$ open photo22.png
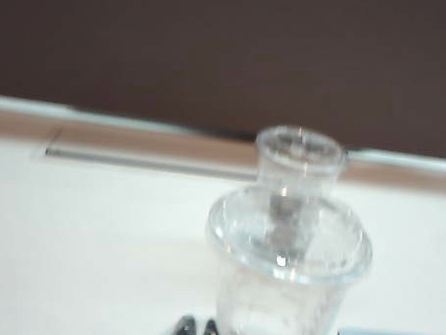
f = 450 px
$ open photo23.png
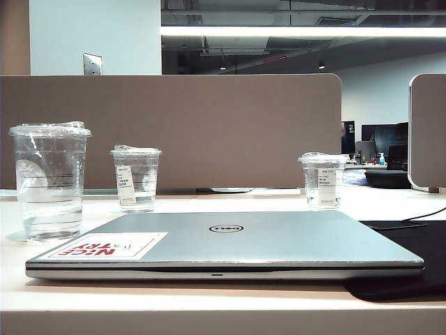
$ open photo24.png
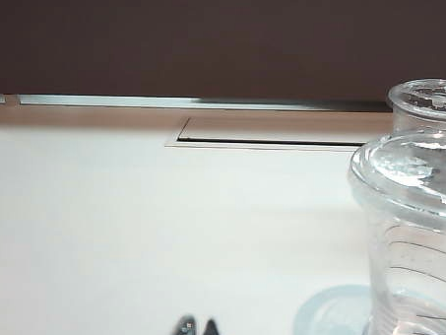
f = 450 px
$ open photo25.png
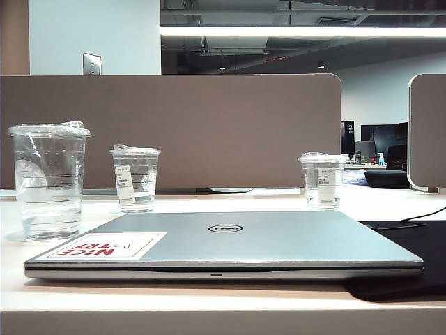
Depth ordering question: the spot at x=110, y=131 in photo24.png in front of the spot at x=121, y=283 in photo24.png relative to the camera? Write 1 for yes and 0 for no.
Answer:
0
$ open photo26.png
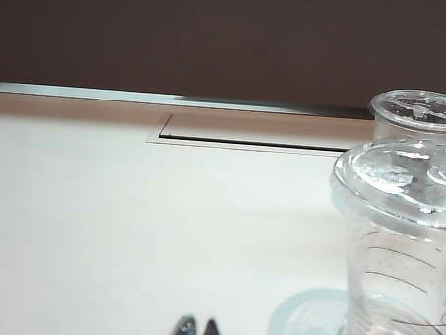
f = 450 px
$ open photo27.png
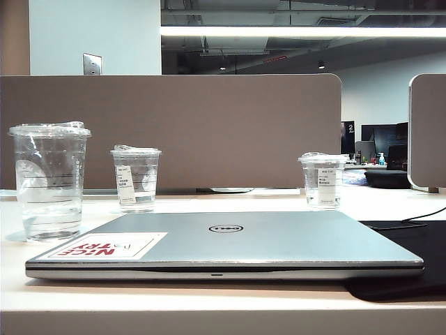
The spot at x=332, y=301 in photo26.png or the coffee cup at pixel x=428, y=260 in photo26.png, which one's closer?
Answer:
the coffee cup at pixel x=428, y=260 in photo26.png
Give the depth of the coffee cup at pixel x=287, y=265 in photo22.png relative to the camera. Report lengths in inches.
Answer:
8.7 in
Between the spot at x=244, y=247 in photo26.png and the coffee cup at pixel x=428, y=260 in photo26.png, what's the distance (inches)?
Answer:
8.4 in
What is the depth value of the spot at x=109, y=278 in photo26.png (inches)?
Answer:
14.5 in
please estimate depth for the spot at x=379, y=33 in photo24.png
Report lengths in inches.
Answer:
24.7 in
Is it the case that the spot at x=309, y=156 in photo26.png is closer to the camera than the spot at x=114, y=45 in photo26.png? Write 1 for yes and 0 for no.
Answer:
1
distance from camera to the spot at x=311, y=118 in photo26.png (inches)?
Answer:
28.3 in
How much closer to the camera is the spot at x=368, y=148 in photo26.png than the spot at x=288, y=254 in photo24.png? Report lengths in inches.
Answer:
6.2 in
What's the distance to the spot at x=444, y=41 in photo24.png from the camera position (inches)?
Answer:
24.5 in
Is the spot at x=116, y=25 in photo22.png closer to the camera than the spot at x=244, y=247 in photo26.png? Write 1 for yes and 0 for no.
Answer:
0
